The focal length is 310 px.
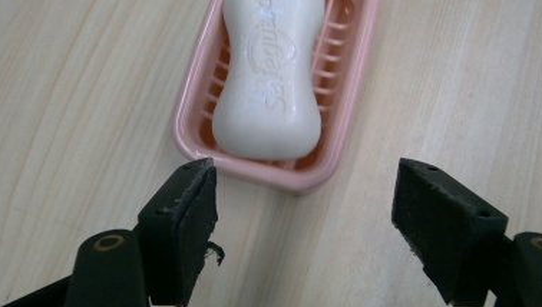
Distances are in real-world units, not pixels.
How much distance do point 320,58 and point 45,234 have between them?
0.185m

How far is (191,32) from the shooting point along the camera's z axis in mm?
196

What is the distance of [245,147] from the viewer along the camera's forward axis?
0.462 ft

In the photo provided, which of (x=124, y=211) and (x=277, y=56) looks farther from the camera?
(x=124, y=211)

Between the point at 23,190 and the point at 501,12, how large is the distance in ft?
1.011

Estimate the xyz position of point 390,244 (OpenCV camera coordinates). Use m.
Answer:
(0.066, 0.051, 0.169)

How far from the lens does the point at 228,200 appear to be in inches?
6.98

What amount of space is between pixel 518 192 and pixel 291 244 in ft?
0.431

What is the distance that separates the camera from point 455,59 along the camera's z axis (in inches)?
7.31

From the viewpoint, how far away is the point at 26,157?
0.188 metres

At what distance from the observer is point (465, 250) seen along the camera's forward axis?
0.069m

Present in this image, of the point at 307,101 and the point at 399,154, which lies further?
the point at 399,154

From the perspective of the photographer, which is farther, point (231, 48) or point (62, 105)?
point (62, 105)

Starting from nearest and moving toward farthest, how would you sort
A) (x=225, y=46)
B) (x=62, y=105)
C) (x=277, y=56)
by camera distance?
(x=277, y=56)
(x=225, y=46)
(x=62, y=105)

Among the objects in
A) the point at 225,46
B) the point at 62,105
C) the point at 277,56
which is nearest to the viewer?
the point at 277,56

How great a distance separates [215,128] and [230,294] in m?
0.092

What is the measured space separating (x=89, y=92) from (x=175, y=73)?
5.4 centimetres

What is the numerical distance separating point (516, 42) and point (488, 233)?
17.8 centimetres

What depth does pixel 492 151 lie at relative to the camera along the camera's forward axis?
6.91 inches

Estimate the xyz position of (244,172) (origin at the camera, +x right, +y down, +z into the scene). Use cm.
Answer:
(-1.2, 0.9, 14.8)

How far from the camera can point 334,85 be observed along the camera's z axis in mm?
162

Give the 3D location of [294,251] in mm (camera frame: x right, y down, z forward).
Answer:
(13, 55, 171)

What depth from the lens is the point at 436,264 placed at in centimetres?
7.9
